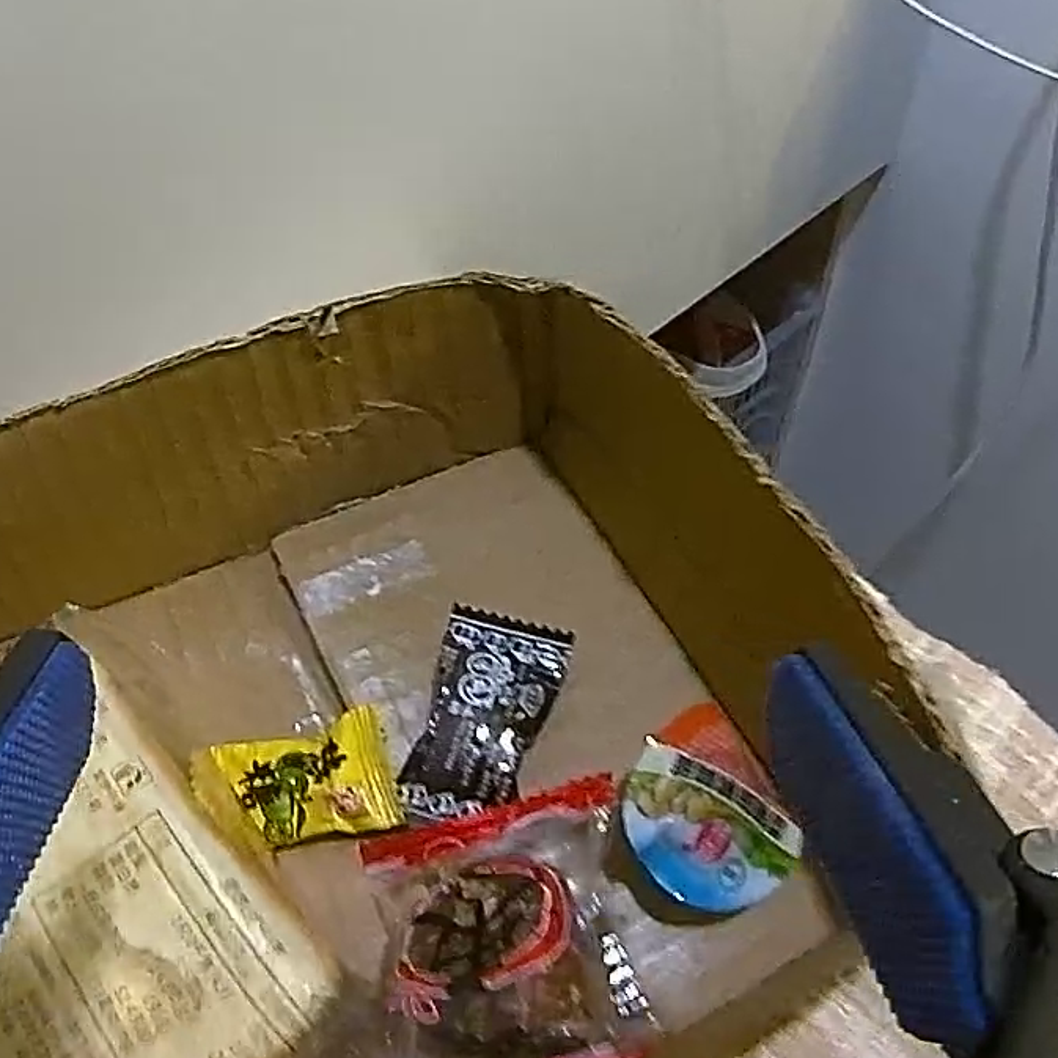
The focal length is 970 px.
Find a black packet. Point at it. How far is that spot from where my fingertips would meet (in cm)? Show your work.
Where the fingertips would meet: at (430, 660), depth ≈ 12.9 cm
Black packet: at (486, 701), depth ≈ 20.1 cm
Forward = object depth - fingertip depth = 20.1 - 12.9 = 7.2 cm
Right of the fingertips ≈ 1.3 cm
Down from the fingertips ≈ 3.0 cm
Total distance = √(forward² + right² + down²) = √(7.2² + 1.3² + 3.0²) = 7.9 cm
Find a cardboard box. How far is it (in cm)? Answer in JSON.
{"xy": [104, 483], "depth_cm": 22.2}
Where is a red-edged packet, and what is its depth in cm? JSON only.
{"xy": [497, 955], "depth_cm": 13.9}
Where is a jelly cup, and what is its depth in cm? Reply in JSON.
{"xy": [705, 837], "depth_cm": 17.0}
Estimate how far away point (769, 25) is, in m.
0.411
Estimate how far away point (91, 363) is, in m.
0.275
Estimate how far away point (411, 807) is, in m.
0.192
